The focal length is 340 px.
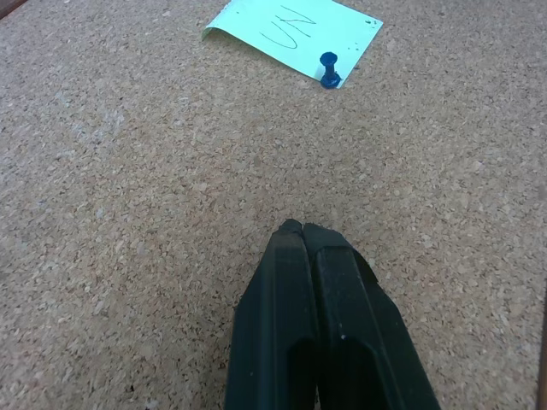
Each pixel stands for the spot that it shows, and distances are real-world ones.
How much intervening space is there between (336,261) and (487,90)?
0.116 meters

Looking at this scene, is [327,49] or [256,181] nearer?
[256,181]

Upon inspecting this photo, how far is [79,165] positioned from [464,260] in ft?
0.454

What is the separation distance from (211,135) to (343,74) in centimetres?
6.3

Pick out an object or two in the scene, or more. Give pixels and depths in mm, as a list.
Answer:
- note (292, 29): 161 mm
- dark blue pin (329, 70): 137 mm

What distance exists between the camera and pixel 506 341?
0.092m

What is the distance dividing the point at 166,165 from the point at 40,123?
6.1cm

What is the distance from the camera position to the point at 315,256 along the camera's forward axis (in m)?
0.076

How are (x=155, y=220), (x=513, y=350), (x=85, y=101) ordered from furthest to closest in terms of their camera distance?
(x=85, y=101) → (x=155, y=220) → (x=513, y=350)

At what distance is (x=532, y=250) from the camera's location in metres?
0.104

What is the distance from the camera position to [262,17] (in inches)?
6.53

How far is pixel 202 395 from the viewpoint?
0.089m

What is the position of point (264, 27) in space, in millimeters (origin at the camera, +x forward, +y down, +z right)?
(162, -87, -5)

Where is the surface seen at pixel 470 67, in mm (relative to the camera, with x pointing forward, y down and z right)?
(144, -61, 85)

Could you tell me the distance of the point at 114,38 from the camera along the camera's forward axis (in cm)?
16.3

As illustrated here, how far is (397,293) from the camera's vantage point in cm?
10.0

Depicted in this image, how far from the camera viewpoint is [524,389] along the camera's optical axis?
0.087 meters

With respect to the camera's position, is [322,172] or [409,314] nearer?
[409,314]
